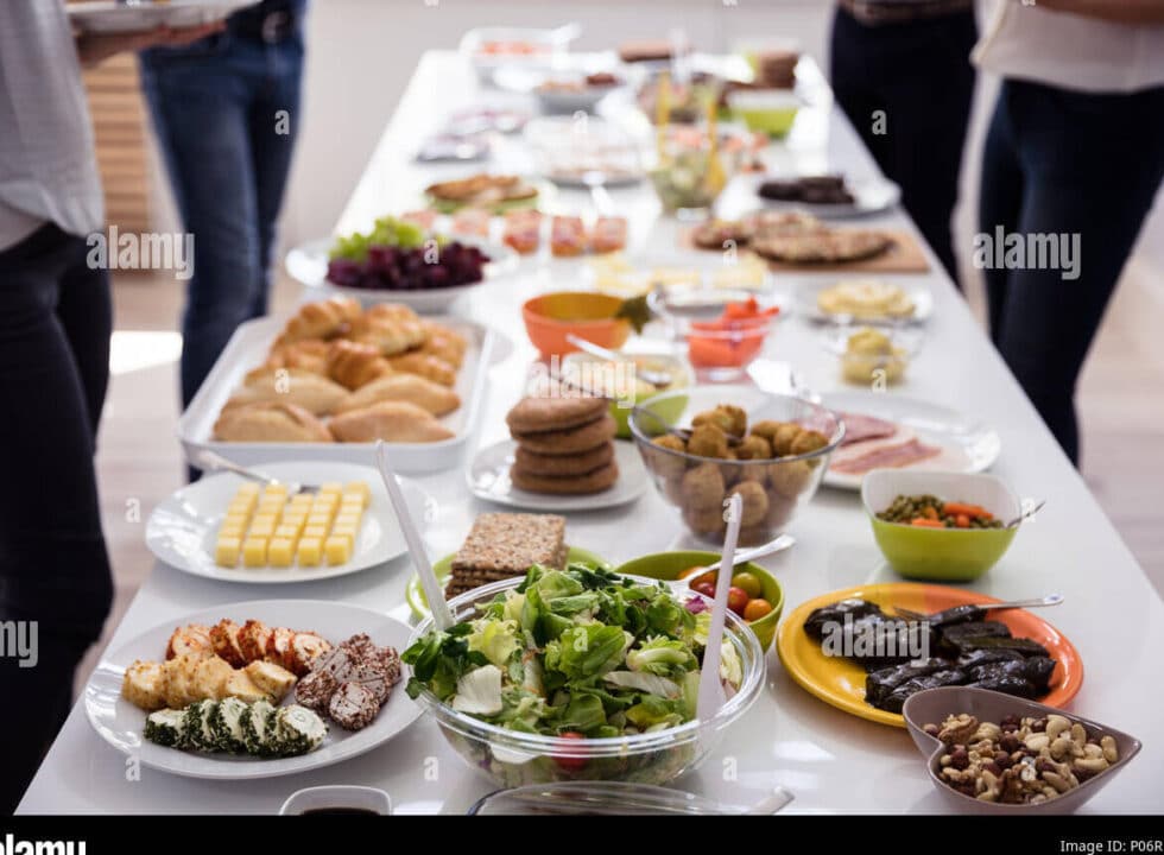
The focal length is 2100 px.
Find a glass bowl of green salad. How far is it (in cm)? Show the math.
Location: (580, 677)
Edge pixels: (412, 677), (761, 681)
Size in the image = √((761 − 412)² + (681 − 677)²) = 349 px
Real size ≈ 27.3 cm
Depth = focal length × real size ÷ size in the image = 2100 × 27.3 ÷ 349 = 164.3 cm
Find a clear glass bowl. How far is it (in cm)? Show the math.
Location: (590, 752)
Edge pixels: (441, 727), (747, 709)
Size in the image = √((747 − 441)² + (727 − 709)²) = 307 px
Real size ≈ 23.6 cm
Depth = focal length × real size ÷ size in the image = 2100 × 23.6 ÷ 307 = 161.4 cm
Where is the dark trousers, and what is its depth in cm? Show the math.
Location: (223, 171)
Edge pixels: (188, 403), (231, 29)
Size in the image = √((231 − 188)² + (403 − 29)²) = 376 px
Real size ≈ 63.6 cm
Depth = focal length × real size ÷ size in the image = 2100 × 63.6 ÷ 376 = 355.2 cm
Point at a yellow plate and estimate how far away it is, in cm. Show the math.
Location: (916, 599)
Edge pixels: (776, 648), (1070, 644)
Size in the image = √((1070 − 776)² + (648 − 644)²) = 294 px
Real size ≈ 25.8 cm
Depth = focal length × real size ÷ size in the image = 2100 × 25.8 ÷ 294 = 184.3 cm
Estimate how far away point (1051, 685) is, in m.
1.801
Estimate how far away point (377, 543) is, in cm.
205.8
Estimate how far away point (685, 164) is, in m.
3.292
